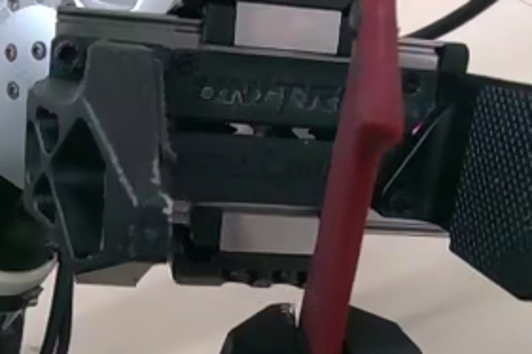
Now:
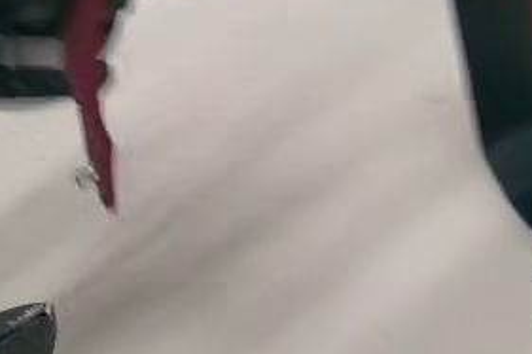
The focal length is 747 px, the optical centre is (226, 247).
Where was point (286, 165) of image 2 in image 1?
out of view
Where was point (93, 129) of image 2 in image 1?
moved
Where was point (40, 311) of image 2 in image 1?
on the gripper
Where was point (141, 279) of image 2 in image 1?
out of view
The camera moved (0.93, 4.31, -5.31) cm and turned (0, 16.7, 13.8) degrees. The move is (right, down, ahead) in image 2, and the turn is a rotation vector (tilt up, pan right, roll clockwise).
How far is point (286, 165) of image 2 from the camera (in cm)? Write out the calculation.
In image 1: out of view, so can't triangulate
Depth by eye ≈ 39.1 cm
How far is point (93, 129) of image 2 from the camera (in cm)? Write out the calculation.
In image 1: it moved, so can't triangulate
Depth by eye ≈ 19.8 cm
